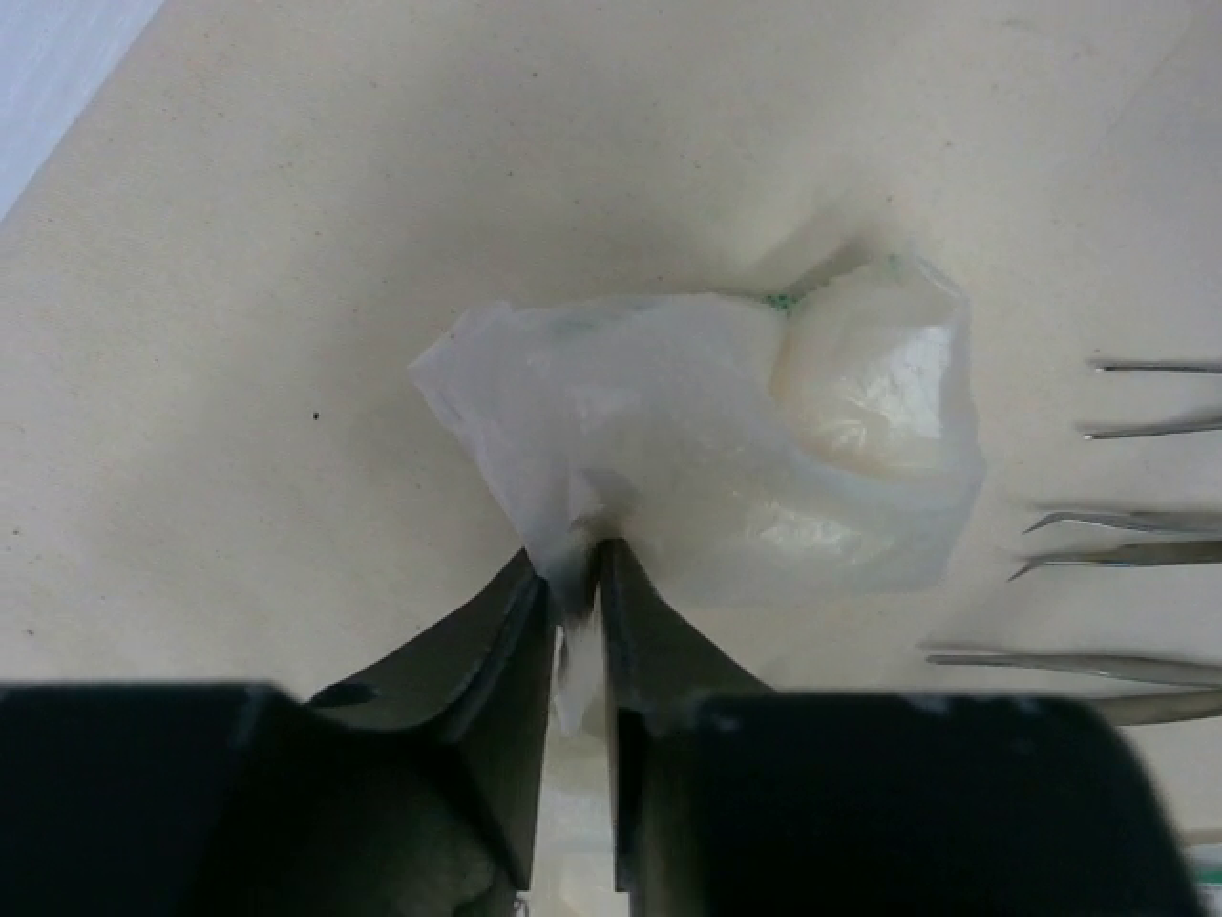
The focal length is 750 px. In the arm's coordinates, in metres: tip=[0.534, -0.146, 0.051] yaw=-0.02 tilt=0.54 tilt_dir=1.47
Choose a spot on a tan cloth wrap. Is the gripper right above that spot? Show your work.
Tan cloth wrap: at (231, 383)
Spot straight below the gripper: (581, 553)
Gap right in the image ≈ -0.077 m
Gap up in the image ≈ 0.027 m
Image right, in the arm's axes = (cos(yaw), sin(yaw)) = (cos(-0.02), sin(-0.02)) = (1.000, -0.020)
Image up, in the arm's axes = (-sin(yaw), cos(yaw)) = (0.020, 1.000)
Move = gap right × image right + gap up × image up = -0.077 × (1.000, -0.020) + 0.027 × (0.020, 1.000) = (-0.076, 0.029) m
Goal = tip + move = (0.534, -0.146) + (-0.076, 0.029) = (0.458, -0.117) m
Distance to move = √((-0.076)² + 0.029²) = 0.081 m
Lined up (within 0.02 m)? 0.081 ≥ 0.02, so no
